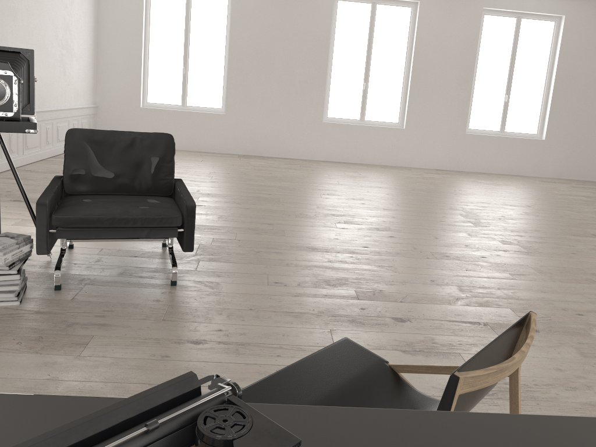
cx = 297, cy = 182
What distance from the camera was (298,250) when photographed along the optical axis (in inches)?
179

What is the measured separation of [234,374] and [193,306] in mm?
821

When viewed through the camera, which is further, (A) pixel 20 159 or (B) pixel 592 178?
(B) pixel 592 178

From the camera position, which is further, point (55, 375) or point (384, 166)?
point (384, 166)

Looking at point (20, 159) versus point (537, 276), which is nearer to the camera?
point (537, 276)

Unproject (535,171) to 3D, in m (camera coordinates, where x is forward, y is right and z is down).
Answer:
(11.38, 5.26, -0.24)

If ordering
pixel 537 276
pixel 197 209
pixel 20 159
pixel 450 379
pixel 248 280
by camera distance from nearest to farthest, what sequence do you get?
pixel 450 379 → pixel 248 280 → pixel 537 276 → pixel 197 209 → pixel 20 159

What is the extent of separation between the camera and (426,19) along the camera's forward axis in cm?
1068

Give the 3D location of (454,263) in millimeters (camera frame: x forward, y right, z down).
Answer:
(4538, 1378, 720)

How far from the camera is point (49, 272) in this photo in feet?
11.7

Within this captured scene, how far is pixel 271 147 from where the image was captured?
35.9 ft

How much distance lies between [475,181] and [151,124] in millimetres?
6617

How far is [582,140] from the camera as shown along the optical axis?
37.1 ft

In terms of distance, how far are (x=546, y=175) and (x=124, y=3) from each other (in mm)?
9660

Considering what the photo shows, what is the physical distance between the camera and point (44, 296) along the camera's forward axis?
3175mm

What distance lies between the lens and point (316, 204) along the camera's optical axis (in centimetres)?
657

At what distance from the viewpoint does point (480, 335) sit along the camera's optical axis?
3.14 metres

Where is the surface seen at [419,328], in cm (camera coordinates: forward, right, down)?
(317, 75, 90)

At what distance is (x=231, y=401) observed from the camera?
24.9 inches

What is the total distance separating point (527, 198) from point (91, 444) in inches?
346

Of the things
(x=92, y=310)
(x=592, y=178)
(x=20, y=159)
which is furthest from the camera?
(x=592, y=178)

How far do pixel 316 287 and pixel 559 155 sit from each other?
958 centimetres

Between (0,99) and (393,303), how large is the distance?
299cm
